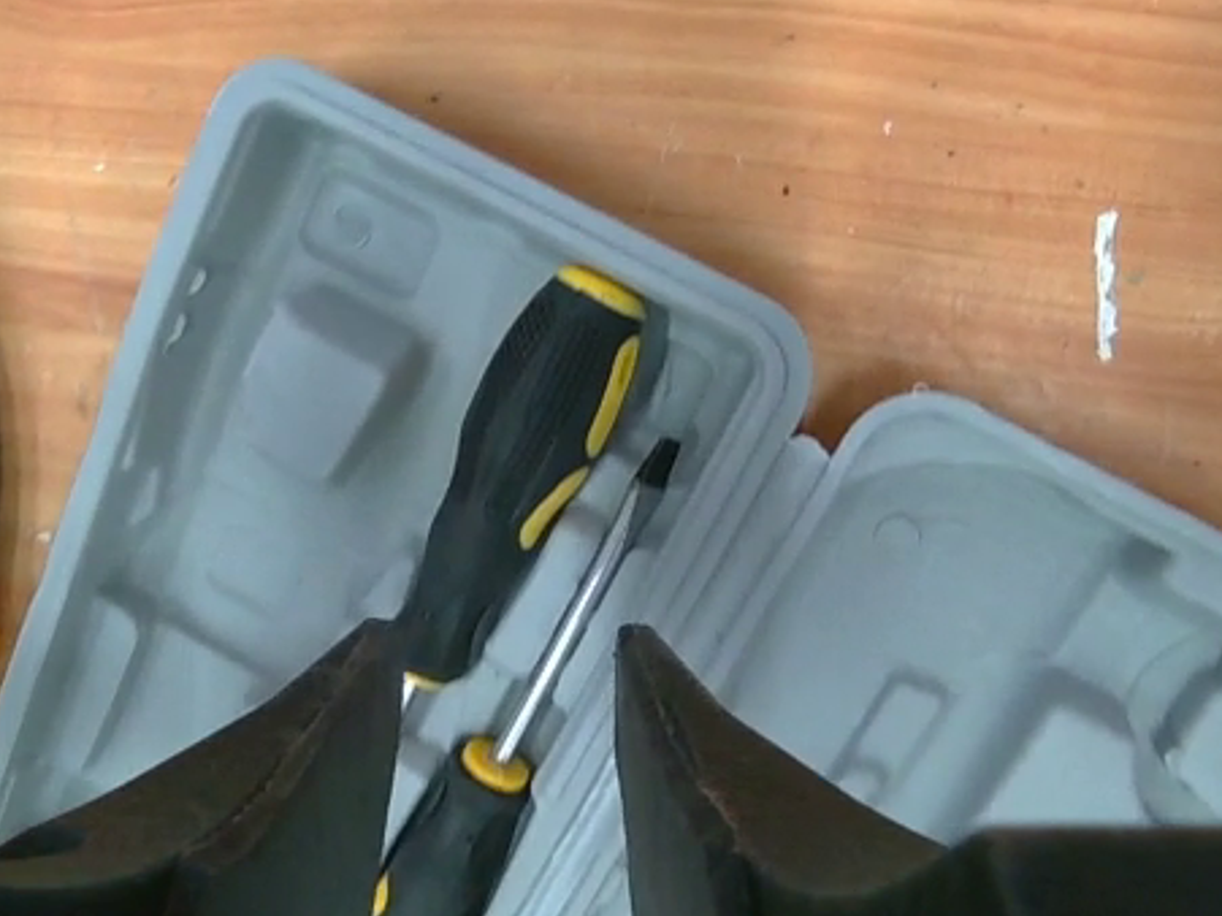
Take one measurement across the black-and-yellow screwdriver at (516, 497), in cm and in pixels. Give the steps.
Actual size ≈ 2.1 cm
Edge pixels: (455, 467), (555, 516)
Size in pixels = √((555 − 455)² + (516 − 467)²) = 111 px
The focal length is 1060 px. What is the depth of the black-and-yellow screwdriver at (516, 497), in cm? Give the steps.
Depth = focal length × actual size ÷ size in pixels = 1060 × 2.1 ÷ 111 = 20.1 cm
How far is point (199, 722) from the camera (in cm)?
23.7
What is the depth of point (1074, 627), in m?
0.192
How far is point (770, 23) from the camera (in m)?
0.190
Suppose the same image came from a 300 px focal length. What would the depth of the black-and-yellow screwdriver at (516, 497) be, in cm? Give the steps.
Depth = focal length × actual size ÷ size in pixels = 300 × 2.1 ÷ 111 = 5.7 cm
